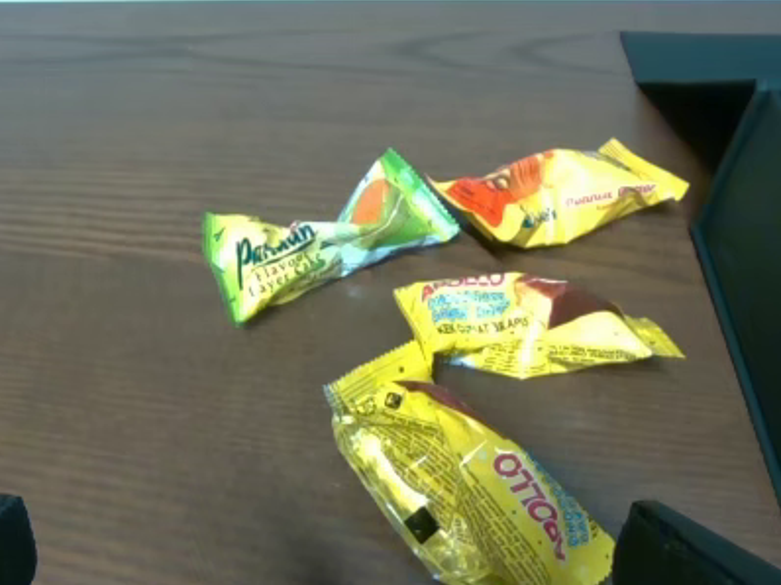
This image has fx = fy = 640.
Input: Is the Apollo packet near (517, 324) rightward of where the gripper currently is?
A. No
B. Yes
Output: B. Yes
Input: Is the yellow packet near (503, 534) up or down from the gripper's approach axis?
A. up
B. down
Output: B. down
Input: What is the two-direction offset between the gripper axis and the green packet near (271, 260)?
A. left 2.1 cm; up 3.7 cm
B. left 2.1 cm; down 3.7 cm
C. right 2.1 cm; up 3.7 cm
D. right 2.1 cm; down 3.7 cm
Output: B. left 2.1 cm; down 3.7 cm
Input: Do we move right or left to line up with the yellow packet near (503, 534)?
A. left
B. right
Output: B. right
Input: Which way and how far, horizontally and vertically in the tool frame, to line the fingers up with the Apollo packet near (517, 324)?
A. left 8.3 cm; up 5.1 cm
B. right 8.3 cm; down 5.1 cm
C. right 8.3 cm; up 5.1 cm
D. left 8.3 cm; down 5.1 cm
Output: B. right 8.3 cm; down 5.1 cm
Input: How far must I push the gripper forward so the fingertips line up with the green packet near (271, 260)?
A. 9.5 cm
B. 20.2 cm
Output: B. 20.2 cm
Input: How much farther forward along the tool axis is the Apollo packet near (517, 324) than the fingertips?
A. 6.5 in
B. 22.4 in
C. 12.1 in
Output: A. 6.5 in
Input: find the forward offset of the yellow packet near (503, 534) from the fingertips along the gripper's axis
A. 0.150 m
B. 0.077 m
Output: B. 0.077 m
